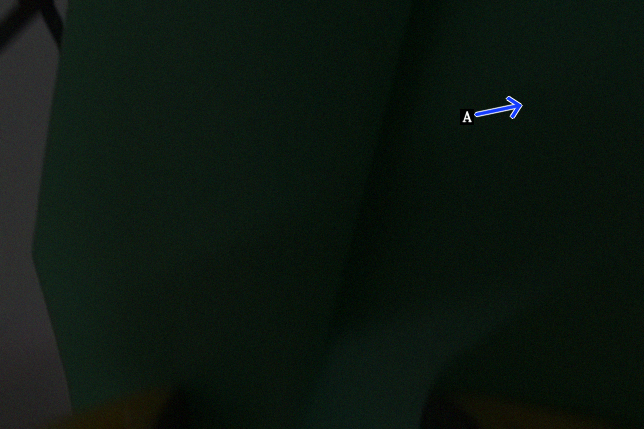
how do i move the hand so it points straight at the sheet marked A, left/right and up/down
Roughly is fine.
Jog 2 centimeters right and 5 centimeters up.
